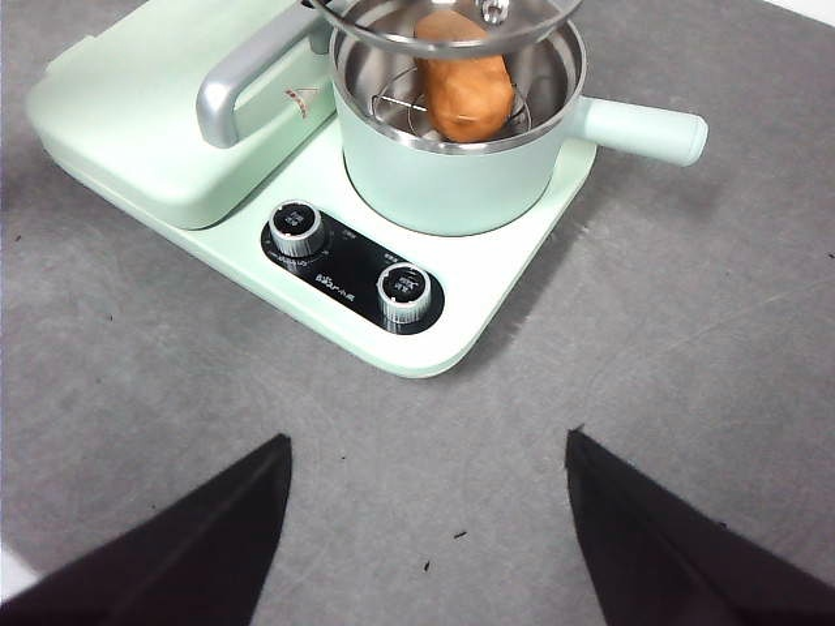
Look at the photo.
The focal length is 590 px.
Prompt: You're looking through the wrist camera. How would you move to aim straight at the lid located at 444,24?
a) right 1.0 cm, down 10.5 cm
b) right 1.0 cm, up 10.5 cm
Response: b

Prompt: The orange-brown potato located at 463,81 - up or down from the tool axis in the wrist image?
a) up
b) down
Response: a

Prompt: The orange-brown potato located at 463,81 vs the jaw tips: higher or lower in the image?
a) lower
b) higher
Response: b

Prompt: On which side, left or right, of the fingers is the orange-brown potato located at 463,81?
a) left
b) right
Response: b

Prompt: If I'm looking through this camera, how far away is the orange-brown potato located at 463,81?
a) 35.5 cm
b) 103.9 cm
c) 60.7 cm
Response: a

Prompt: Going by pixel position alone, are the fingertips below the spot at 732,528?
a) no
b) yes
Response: a

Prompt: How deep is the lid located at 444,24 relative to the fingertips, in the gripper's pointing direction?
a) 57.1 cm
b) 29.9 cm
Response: b

